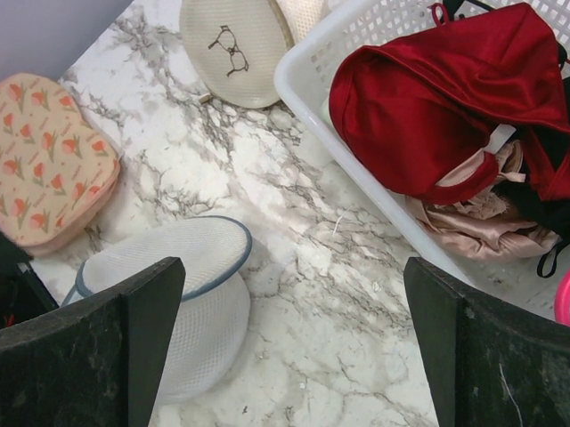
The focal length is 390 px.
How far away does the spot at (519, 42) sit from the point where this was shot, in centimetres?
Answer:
~31.3 cm
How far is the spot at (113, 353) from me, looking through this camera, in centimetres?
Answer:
~9.8 cm
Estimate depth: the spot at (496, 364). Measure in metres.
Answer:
~0.075 m
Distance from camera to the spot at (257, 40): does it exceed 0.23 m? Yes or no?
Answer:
yes
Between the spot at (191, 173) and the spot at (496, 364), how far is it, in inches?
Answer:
~18.5 in
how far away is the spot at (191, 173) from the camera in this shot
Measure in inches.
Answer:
~20.0 in
